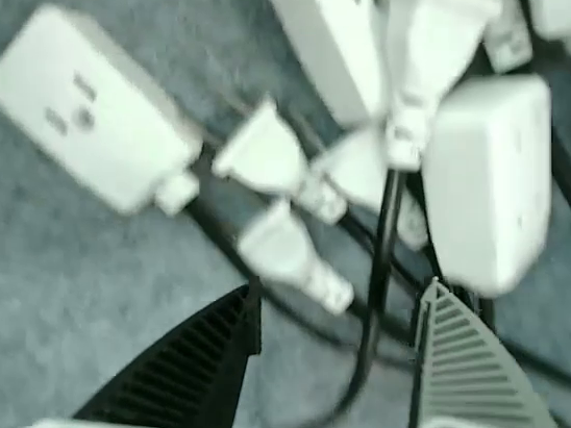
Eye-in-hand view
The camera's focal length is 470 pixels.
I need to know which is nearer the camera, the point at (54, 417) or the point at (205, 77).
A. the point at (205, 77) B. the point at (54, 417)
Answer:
A. the point at (205, 77)
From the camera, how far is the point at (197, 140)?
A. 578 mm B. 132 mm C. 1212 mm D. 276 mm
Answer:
B. 132 mm
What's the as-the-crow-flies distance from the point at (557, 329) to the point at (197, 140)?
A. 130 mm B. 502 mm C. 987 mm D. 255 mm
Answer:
A. 130 mm
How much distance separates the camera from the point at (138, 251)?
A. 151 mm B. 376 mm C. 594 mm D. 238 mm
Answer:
A. 151 mm
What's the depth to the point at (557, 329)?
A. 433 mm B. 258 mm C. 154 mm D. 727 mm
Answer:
C. 154 mm
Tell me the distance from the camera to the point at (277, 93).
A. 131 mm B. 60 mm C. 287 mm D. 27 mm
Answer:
A. 131 mm
